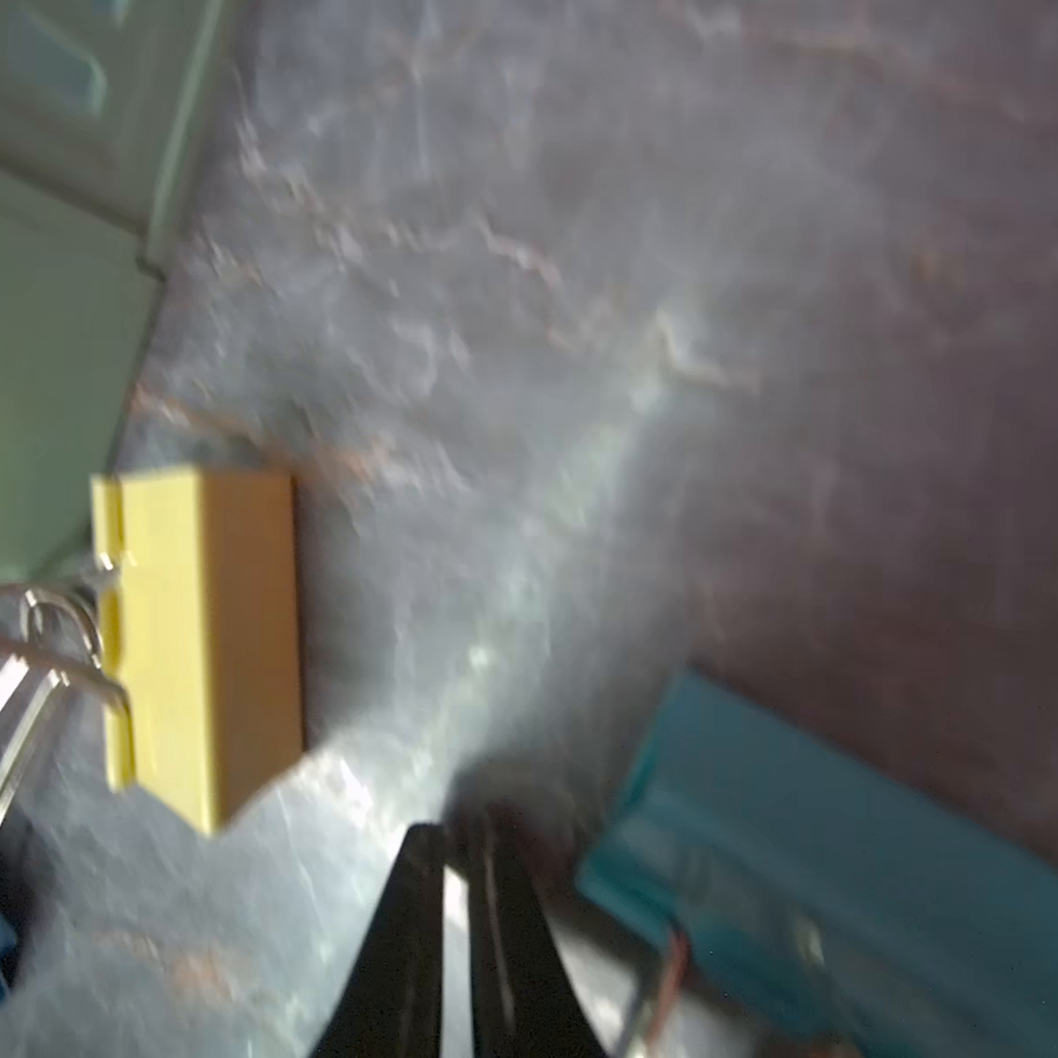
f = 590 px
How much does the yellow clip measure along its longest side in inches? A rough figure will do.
2 in
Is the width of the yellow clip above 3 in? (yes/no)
no
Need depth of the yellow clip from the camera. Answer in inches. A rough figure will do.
4 in
